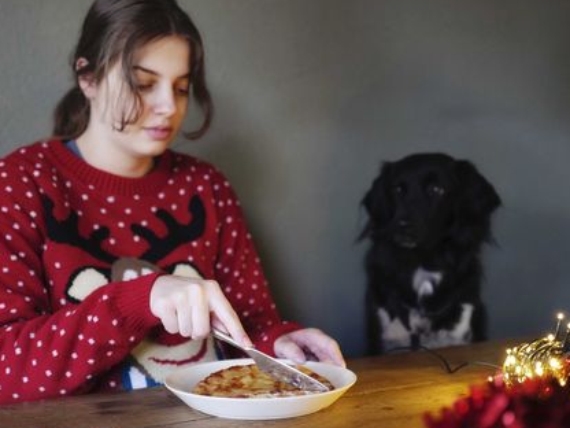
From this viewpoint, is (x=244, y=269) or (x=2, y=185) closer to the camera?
(x=2, y=185)

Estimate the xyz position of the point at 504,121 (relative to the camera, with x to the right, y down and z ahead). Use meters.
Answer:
(0.66, -0.28, 2.58)

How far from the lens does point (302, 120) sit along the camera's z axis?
7.41 feet

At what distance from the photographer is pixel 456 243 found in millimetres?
2290

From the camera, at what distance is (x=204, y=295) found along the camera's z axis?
1122 mm

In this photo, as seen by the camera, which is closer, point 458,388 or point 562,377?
point 562,377

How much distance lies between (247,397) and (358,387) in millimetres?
247

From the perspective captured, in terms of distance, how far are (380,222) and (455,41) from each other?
0.61m

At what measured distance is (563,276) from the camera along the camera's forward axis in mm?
2761

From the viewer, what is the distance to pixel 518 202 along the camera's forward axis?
8.63ft

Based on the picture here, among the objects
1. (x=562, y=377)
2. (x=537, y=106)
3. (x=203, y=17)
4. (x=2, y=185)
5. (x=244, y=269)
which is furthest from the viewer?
(x=537, y=106)

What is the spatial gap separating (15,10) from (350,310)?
1.16 meters

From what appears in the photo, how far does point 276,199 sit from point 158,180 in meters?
0.61

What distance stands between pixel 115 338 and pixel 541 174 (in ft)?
5.90

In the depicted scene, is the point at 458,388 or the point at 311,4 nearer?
the point at 458,388

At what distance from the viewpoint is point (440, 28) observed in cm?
244

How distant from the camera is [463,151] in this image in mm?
2522

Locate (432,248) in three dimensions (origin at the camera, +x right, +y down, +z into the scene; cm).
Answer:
(39, 9, 226)

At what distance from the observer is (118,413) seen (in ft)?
3.71

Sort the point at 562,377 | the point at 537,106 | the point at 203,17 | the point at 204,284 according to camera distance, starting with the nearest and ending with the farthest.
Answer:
1. the point at 562,377
2. the point at 204,284
3. the point at 203,17
4. the point at 537,106

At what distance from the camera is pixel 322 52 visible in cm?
226

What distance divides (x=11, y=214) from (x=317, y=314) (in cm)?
108

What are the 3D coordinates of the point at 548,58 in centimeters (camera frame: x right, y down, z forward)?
(81, -48, 264)
